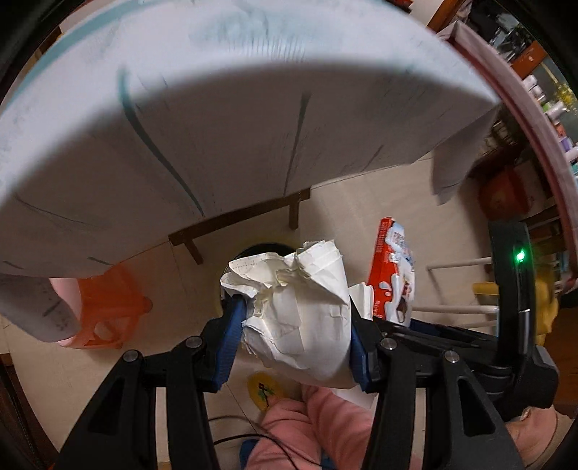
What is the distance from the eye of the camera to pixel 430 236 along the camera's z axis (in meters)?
0.838

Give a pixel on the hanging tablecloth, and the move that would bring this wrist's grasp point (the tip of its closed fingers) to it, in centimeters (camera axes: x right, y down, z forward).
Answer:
(217, 127), offset (-3.6, -9.5, -3.2)

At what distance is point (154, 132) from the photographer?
0.081 meters

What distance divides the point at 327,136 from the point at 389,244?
101 mm

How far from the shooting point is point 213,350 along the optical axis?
0.072 meters

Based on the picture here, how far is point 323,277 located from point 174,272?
27.36 inches

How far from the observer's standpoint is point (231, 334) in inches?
3.36

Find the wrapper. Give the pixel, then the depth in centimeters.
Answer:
(394, 275), 16.5 centimeters

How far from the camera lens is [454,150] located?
262mm

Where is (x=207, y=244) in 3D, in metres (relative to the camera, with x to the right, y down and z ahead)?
(-0.265, 0.001, 0.696)

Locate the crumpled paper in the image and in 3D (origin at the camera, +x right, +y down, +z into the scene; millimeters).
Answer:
[303,318], at (7, 31, 89)

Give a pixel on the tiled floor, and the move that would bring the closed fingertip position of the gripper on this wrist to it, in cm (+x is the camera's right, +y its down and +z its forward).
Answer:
(361,203), offset (28.3, -19.5, 68.4)

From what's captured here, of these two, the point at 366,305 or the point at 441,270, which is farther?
the point at 441,270

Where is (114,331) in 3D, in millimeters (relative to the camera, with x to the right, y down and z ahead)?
(-570, 285, 523)

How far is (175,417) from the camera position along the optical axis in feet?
0.131

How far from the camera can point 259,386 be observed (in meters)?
0.593

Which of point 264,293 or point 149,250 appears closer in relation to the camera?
point 264,293

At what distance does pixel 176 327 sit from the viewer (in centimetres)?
62.3

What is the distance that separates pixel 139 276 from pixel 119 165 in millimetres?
707

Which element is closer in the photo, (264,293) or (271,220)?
(264,293)

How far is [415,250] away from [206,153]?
901 mm

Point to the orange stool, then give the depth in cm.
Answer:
[108,311], 41.3 cm
